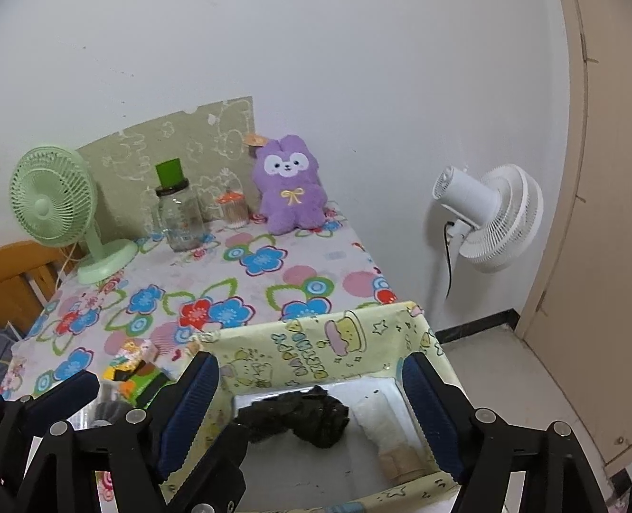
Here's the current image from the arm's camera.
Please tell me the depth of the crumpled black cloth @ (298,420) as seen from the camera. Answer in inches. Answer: ~8.4 inches
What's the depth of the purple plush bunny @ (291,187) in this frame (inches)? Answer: ~22.2 inches
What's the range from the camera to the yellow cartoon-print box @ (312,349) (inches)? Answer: ~9.5 inches
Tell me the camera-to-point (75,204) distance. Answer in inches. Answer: ~15.6 inches
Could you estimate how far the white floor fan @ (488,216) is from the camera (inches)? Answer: ~23.7 inches
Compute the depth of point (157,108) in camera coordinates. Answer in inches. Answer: ~20.9 inches
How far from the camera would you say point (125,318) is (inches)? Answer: ~15.6 inches
